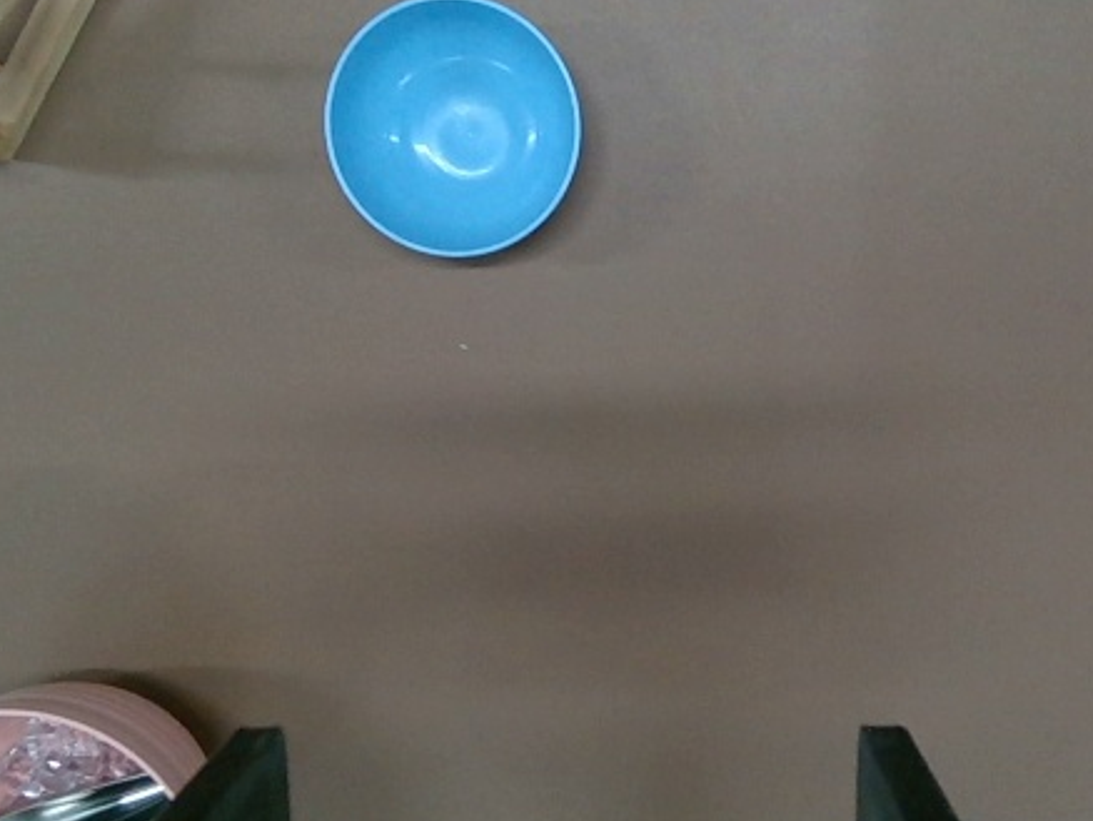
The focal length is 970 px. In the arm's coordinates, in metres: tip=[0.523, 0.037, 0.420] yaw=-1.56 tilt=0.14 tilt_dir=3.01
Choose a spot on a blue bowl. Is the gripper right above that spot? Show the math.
Blue bowl: at (455, 103)
Going straight down, the gripper lands at: (633, 325)
Error right in the picture ≈ -0.096 m
Error up in the picture ≈ 0.130 m
Picture right, in the arm's axes = (cos(yaw), sin(yaw)) = (cos(-1.56), sin(-1.56)) = (0.011, -1.000)
Picture up, in the arm's axes = (-sin(yaw), cos(yaw)) = (1.000, 0.011)
Move = error right × picture right + error up × picture up = -0.096 × (0.011, -1.000) + 0.130 × (1.000, 0.011) = (0.129, 0.097) m
Goal = tip + move = (0.523, 0.037) + (0.129, 0.097) = (0.652, 0.134) m
Distance to move = √(0.129² + 0.097²) = 0.161 m
Lined up (within 0.02 m)? 0.161 ≥ 0.02, so no
